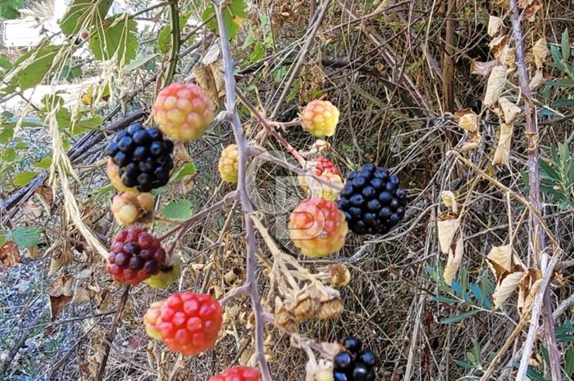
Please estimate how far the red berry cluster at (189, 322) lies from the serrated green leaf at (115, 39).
About 16.5cm.
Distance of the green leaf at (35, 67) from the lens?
That's 33.0cm.
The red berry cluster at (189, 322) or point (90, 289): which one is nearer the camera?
It looks like the red berry cluster at (189, 322) is nearer.
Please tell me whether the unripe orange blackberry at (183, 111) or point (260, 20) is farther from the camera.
Point (260, 20) is the more distant one.
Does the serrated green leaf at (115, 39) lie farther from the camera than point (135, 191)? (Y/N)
Y
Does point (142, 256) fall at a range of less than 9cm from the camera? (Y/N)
N
